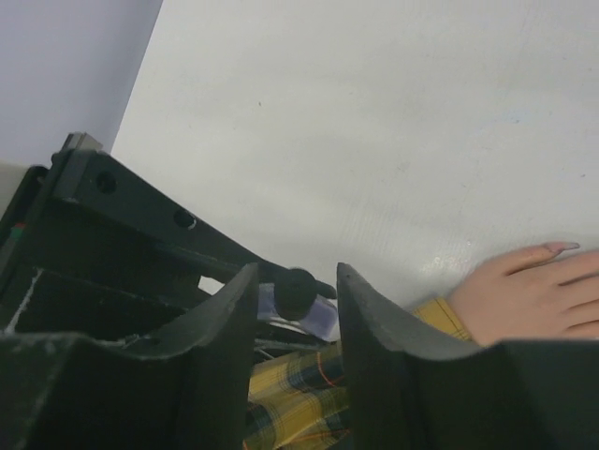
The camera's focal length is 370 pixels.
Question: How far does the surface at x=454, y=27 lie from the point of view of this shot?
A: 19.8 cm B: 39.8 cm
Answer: B: 39.8 cm

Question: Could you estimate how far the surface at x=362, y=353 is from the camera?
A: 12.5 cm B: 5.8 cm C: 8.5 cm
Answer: C: 8.5 cm

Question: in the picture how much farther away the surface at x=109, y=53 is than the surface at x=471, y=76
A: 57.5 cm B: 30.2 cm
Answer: B: 30.2 cm

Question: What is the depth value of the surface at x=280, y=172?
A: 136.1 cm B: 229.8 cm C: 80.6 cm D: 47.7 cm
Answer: D: 47.7 cm

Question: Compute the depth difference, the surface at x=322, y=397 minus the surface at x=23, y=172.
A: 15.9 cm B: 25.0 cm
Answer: B: 25.0 cm

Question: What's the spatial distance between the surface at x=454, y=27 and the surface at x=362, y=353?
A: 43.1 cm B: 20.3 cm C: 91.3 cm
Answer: A: 43.1 cm

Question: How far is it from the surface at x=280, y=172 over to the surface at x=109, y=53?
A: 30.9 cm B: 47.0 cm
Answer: B: 47.0 cm

